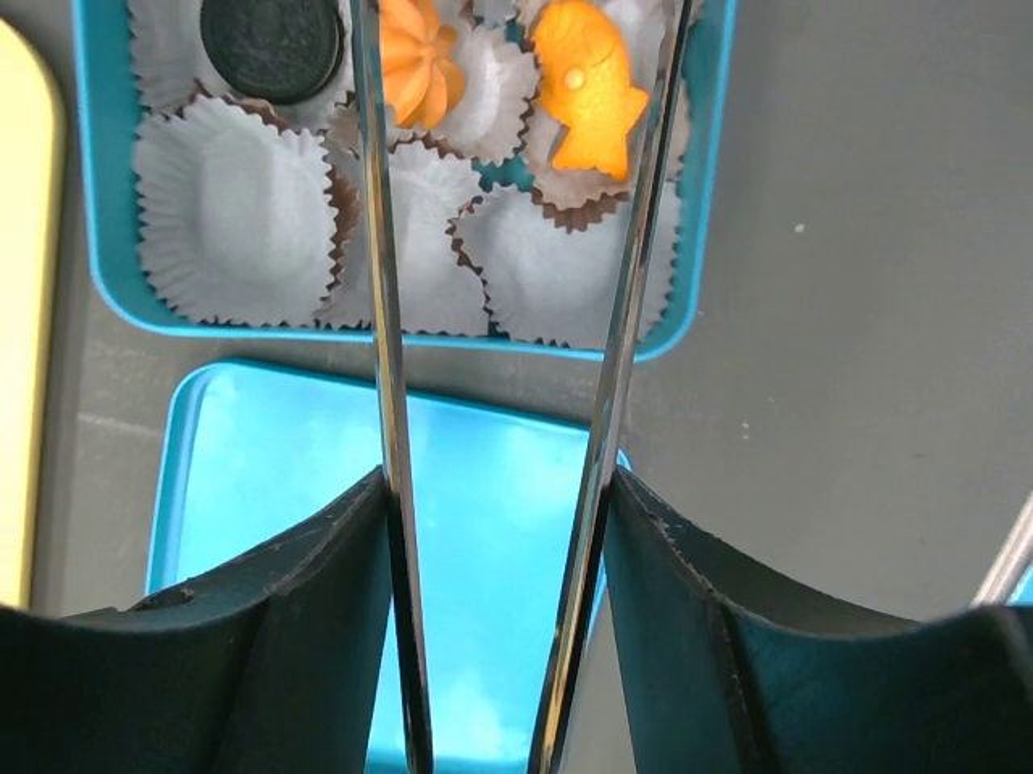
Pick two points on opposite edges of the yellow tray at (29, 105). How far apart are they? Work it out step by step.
Physical size ≈ 19.5 cm
Opposite edges: (32, 50), (32, 558)
Size in the image = 558 - 50 = 508 px
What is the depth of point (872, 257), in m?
0.259
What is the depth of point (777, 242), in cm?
25.5
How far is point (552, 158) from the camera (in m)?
0.227
